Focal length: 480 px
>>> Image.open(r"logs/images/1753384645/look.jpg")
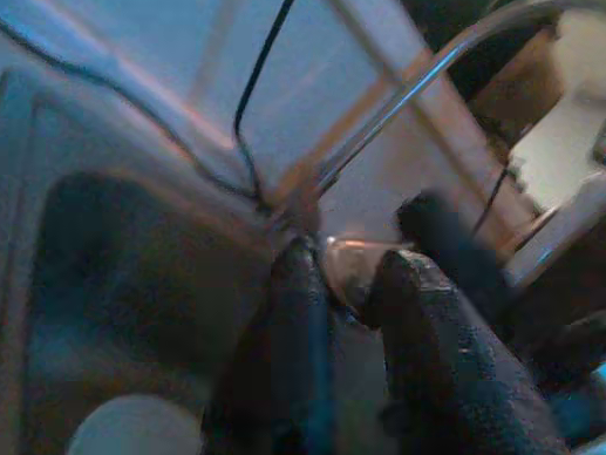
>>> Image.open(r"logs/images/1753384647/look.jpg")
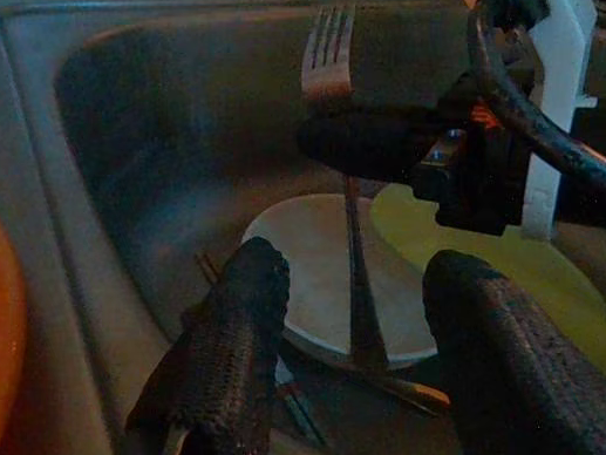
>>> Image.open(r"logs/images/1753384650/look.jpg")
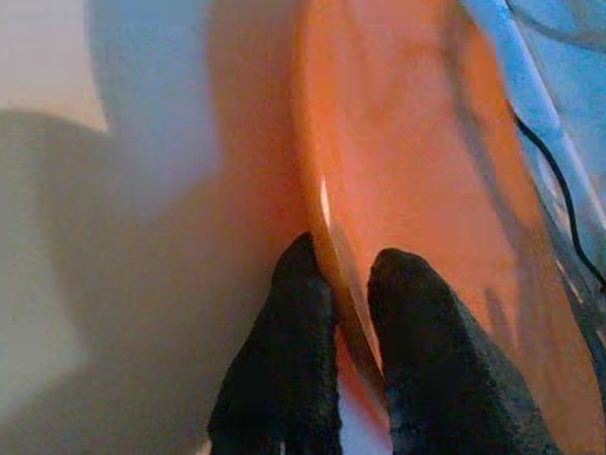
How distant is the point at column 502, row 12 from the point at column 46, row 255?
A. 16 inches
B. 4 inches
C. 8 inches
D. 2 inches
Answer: A
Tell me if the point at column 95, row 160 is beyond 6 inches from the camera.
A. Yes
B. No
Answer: B
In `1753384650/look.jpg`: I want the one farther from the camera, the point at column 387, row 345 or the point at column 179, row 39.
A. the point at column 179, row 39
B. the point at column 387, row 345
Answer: A
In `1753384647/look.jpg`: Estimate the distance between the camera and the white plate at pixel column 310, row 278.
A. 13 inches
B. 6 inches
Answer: A
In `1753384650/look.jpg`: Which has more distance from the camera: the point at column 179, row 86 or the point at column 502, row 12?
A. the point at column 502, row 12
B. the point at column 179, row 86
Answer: A
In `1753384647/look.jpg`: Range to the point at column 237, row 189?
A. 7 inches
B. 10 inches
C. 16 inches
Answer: C
